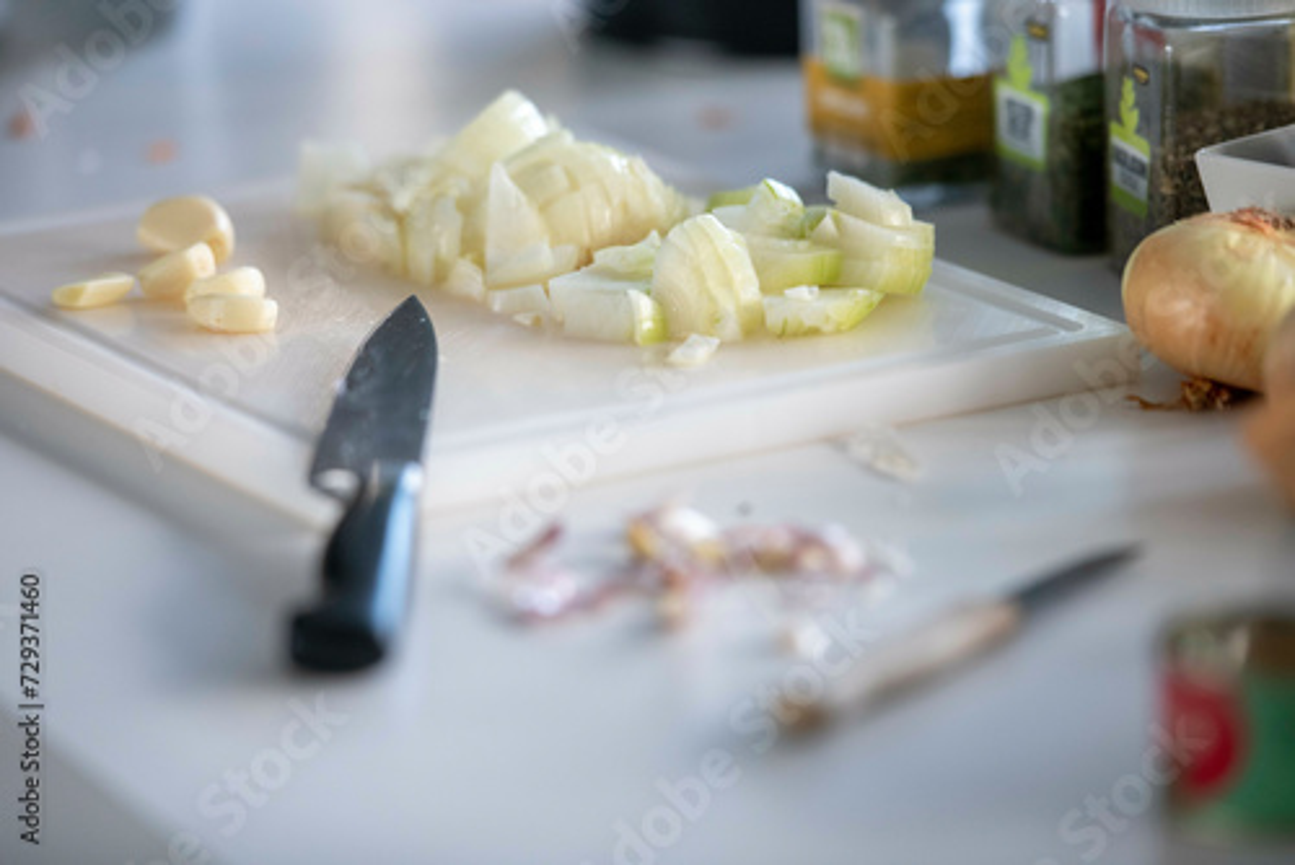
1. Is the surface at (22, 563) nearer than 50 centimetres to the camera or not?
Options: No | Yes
No
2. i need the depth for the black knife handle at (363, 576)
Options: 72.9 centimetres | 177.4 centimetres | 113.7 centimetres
72.9 centimetres
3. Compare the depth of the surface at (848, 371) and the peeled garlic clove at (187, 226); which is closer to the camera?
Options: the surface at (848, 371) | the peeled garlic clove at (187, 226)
the surface at (848, 371)
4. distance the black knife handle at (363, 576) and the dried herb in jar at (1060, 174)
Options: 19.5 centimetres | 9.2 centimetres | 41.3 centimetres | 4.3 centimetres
41.3 centimetres
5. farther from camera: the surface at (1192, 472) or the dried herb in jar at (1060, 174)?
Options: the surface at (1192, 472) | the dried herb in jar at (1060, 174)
the dried herb in jar at (1060, 174)
